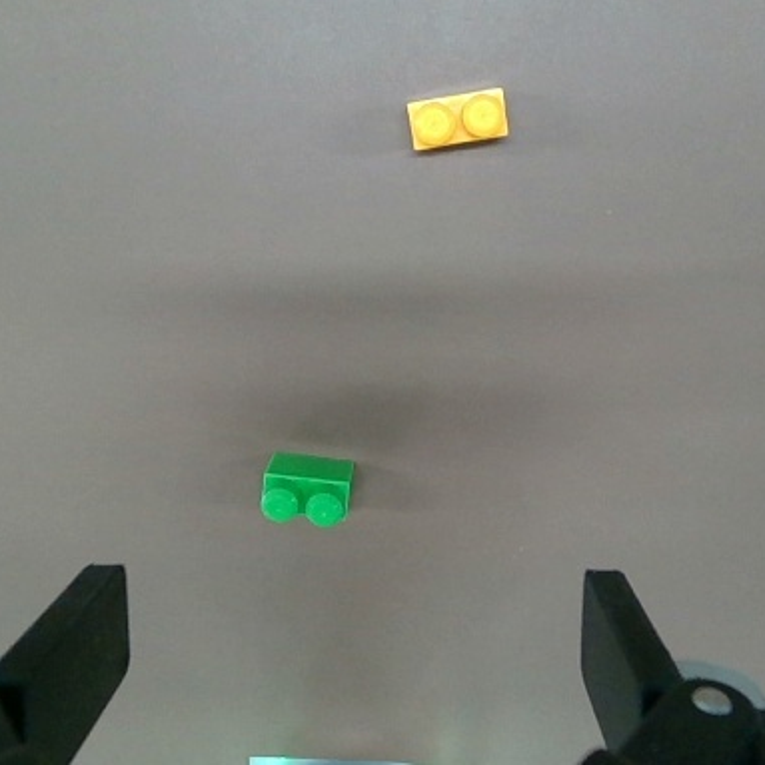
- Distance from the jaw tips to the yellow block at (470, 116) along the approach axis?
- 14.0 inches
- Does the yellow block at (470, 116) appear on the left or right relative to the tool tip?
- Right
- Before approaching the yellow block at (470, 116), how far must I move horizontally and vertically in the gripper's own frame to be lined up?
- Right 2.0 inches, up 5.8 inches
